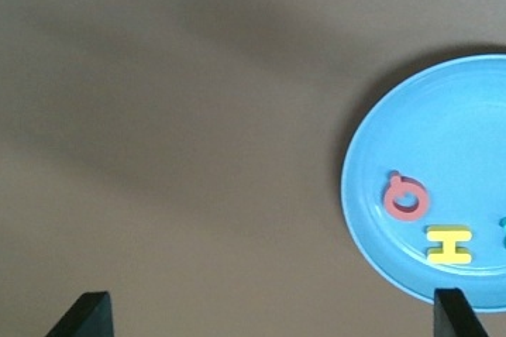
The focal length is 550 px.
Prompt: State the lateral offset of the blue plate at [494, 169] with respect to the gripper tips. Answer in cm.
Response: right by 14.2 cm

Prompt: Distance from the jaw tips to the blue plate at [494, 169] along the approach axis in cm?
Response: 21.6 cm

